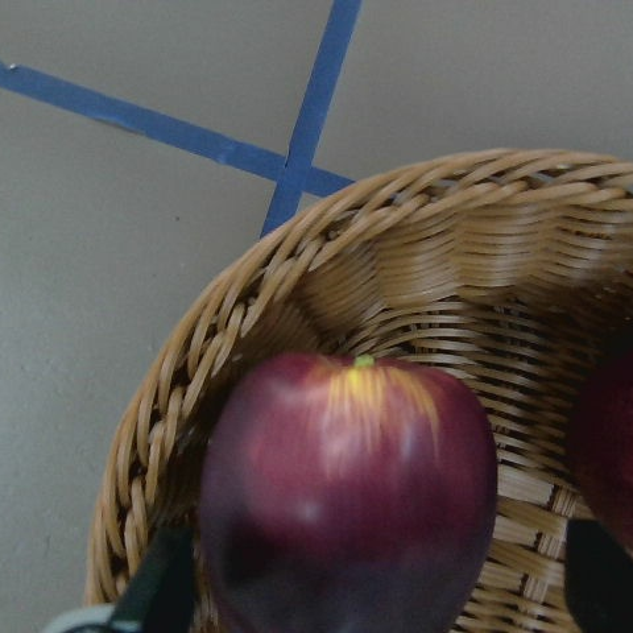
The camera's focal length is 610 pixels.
Question: In the wrist camera, up or down from the end effector centerline, how far is the red apple @ (348, 480)? Roughly is fine.
Answer: Target offset 2 cm up.

